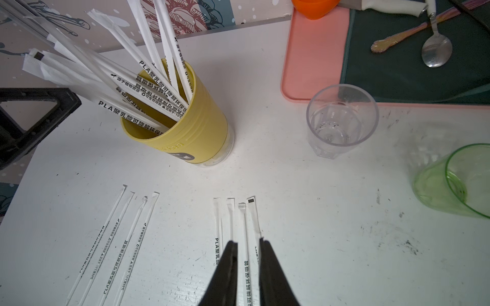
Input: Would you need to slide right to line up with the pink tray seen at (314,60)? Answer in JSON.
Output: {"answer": true}
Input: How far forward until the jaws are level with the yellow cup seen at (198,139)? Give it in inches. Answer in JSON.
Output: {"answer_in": 6.3}
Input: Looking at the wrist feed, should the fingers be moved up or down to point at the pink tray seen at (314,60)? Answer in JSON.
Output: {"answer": "up"}
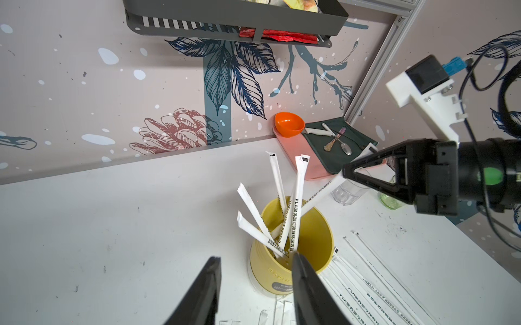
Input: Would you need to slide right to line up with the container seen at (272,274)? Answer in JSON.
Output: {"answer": true}
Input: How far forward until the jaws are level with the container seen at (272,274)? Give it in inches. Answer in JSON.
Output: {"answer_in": 4.0}
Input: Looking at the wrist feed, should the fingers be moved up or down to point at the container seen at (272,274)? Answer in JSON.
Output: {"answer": "down"}
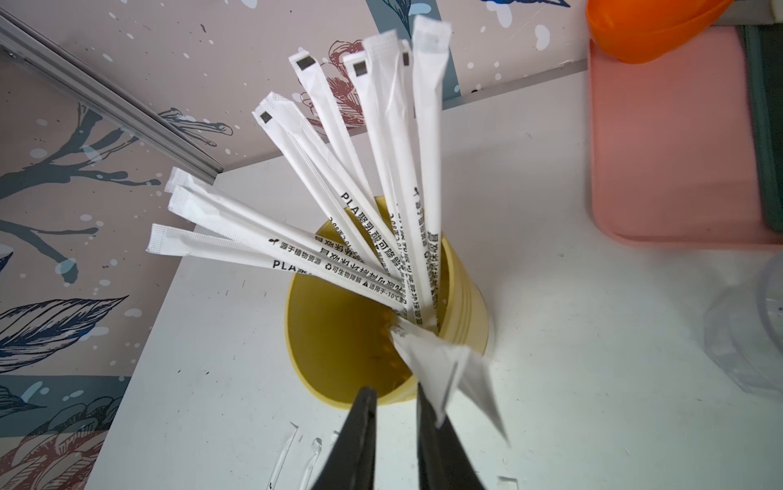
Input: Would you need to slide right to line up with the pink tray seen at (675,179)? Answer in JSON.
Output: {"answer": true}
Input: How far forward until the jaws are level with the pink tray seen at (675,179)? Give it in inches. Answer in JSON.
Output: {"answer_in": 7.1}
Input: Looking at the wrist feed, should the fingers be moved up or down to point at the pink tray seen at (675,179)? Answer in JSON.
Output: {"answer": "up"}
